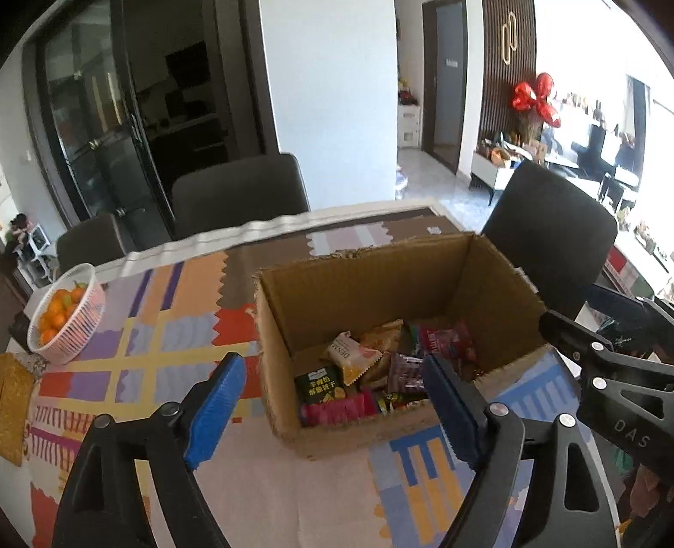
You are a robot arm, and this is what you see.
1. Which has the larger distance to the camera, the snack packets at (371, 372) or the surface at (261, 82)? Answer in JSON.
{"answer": "surface at (261, 82)"}
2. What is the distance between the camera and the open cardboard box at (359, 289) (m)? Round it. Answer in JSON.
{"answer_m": 0.27}
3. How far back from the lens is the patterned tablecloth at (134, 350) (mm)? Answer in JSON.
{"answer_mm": 341}
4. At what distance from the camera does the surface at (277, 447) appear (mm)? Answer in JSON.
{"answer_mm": 246}
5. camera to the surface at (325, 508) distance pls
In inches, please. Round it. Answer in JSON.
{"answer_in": 8}
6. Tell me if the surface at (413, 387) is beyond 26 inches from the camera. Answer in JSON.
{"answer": false}
